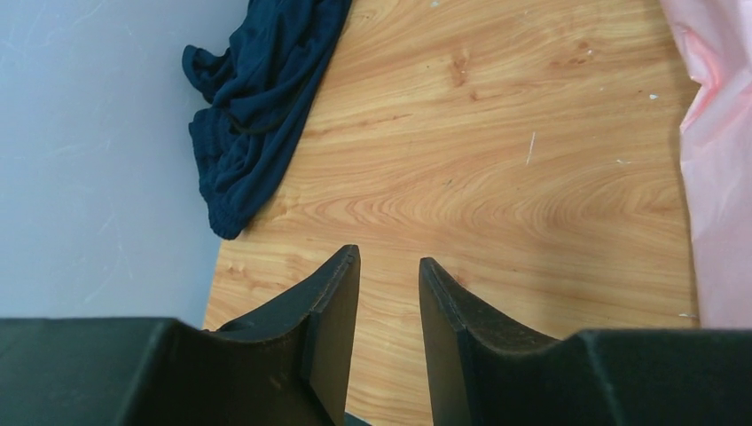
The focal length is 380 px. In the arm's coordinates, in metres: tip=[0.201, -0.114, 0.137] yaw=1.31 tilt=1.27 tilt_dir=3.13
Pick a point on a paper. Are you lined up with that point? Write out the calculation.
Paper: at (711, 22)
Going straight down, the gripper lands at: (506, 295)
Error right in the picture ≈ 0.127 m
Error up in the picture ≈ 0.133 m
Picture right, in the arm's axes = (cos(yaw), sin(yaw)) = (cos(1.31), sin(1.31)) = (0.258, 0.966)
Picture up, in the arm's axes = (-sin(yaw), cos(yaw)) = (-0.966, 0.258)
Move = error right × picture right + error up × picture up = 0.127 × (0.258, 0.966) + 0.133 × (-0.966, 0.258) = (-0.096, 0.157) m
New position = tip + move = (0.201, -0.114) + (-0.096, 0.157) = (0.105, 0.043) m
Distance to move = √((-0.096)² + 0.157²) = 0.184 m
Lined up (within 0.02 m)? 0.184 ≥ 0.02, so no
